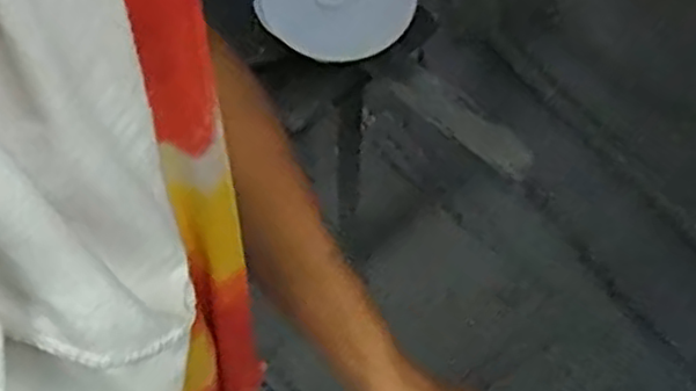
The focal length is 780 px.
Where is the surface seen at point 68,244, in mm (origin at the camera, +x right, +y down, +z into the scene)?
(-72, 12, 196)

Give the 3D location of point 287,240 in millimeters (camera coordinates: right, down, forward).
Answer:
(-37, 28, 472)

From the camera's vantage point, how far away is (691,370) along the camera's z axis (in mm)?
1422

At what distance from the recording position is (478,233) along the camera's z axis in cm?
174.0

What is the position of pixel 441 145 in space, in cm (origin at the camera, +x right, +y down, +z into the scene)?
(20.8, -11.0, 176.1)

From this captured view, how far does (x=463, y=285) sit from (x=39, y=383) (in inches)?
61.08

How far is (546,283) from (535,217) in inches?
5.53

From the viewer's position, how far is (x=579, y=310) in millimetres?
1592

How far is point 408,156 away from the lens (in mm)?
1846

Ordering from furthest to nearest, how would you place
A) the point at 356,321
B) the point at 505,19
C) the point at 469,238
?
the point at 469,238 → the point at 505,19 → the point at 356,321

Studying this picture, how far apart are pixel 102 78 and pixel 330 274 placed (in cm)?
27.8

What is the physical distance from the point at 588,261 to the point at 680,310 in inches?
8.04

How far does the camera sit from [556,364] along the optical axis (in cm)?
158.8

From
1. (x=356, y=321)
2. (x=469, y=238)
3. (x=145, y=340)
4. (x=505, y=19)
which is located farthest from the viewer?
(x=469, y=238)

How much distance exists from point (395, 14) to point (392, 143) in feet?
3.119

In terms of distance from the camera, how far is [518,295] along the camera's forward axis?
1670mm

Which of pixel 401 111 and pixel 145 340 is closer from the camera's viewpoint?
pixel 145 340

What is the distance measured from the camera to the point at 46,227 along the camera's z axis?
0.191m

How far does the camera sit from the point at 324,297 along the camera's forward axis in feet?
1.568

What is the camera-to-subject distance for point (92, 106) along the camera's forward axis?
0.702ft

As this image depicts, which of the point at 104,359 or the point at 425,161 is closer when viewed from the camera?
the point at 104,359

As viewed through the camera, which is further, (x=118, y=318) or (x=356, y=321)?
(x=356, y=321)

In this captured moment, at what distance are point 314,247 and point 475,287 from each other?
4.251ft
